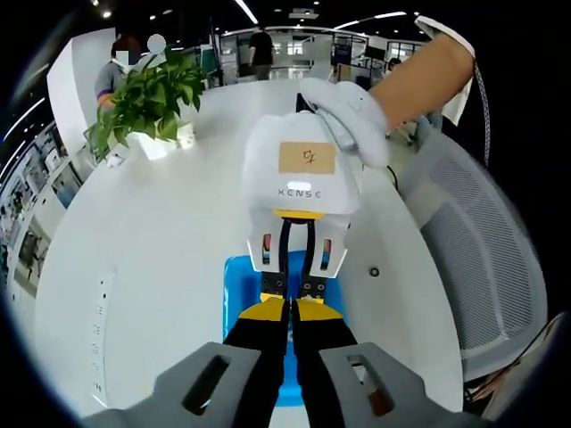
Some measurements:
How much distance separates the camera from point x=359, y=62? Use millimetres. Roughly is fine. 3405
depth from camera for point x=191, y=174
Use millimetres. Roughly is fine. 404
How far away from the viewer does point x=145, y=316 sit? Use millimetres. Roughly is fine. 189
